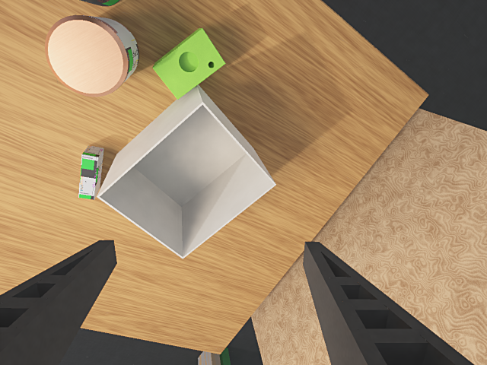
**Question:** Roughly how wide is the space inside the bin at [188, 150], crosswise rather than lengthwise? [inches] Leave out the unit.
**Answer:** 5.2

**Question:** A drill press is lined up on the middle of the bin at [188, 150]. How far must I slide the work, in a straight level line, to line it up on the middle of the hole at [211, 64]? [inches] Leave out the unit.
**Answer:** 5.4

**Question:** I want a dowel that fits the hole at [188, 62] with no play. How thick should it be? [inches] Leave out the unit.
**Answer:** 0.9

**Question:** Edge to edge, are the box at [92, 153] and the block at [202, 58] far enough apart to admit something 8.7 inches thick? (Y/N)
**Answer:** N

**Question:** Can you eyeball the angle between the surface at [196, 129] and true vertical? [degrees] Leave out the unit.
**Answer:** 90

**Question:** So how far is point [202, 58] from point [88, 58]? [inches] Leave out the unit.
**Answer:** 4.9

